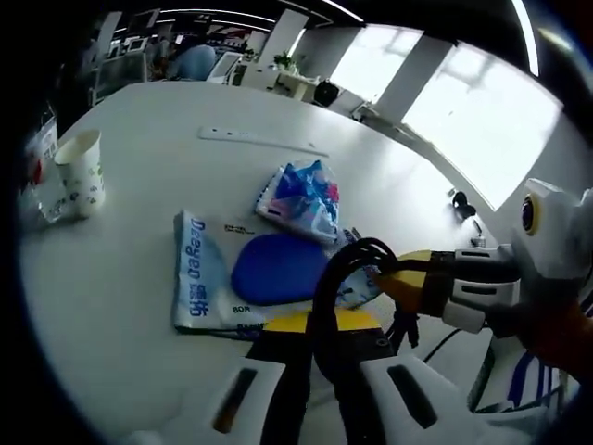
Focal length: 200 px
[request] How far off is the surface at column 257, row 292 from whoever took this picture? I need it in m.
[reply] 0.155 m
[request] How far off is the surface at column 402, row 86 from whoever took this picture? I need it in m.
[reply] 2.185 m
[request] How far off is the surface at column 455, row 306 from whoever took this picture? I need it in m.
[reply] 0.094 m
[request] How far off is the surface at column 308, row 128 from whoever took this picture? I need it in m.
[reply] 0.535 m
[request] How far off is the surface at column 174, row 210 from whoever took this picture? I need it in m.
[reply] 0.176 m
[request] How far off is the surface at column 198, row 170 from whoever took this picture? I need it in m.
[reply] 0.232 m
